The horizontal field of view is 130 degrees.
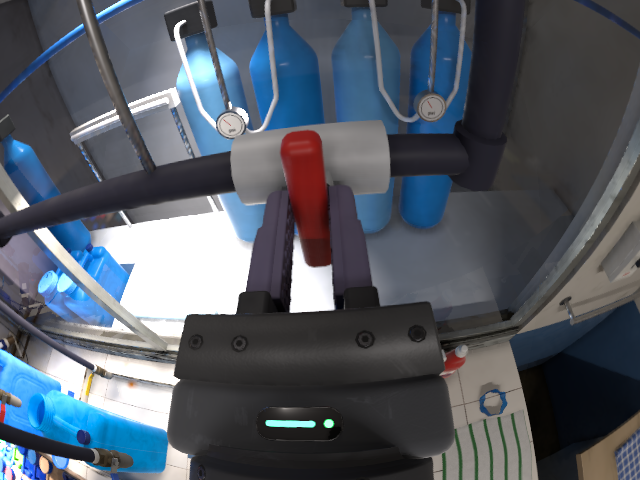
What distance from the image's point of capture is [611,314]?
0.805m

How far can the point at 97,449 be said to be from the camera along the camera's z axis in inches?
9.87

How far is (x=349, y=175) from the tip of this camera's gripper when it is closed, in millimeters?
25

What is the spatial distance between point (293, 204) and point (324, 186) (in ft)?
0.051

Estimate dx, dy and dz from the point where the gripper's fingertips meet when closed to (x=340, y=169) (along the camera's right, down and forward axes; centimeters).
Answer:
(1.4, -1.7, 0.6)

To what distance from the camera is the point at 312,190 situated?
10.9 centimetres

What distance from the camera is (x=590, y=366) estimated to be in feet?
2.944

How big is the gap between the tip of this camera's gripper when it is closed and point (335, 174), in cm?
2.0

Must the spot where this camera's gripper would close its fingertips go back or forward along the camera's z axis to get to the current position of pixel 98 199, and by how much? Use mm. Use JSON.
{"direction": "forward", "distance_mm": 22}

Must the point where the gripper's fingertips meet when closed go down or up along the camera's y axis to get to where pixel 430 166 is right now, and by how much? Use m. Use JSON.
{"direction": "up", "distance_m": 0.022}

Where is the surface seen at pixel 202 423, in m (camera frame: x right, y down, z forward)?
(-0.027, 0.043, 0.052)

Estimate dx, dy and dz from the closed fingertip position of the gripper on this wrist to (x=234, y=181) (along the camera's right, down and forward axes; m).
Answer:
(-0.040, -0.012, 0.010)

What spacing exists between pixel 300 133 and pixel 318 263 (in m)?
0.069

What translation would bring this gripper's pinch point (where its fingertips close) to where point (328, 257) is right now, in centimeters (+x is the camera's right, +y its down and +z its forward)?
(0.8, 2.7, 1.3)

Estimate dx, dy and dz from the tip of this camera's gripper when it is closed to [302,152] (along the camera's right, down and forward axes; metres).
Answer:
(-0.002, -0.013, -0.032)

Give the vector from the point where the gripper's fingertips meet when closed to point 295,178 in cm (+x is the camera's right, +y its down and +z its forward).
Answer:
(-0.5, -0.5, -2.4)

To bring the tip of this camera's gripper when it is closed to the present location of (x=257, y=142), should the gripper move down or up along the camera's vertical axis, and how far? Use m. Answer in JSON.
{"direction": "up", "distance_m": 0.032}

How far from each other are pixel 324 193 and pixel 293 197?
0.042ft

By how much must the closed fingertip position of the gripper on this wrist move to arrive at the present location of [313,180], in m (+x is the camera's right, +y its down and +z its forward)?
(0.002, -0.005, -0.023)

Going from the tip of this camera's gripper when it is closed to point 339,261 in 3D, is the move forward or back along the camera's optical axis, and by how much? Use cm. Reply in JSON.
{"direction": "back", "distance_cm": 3.5}
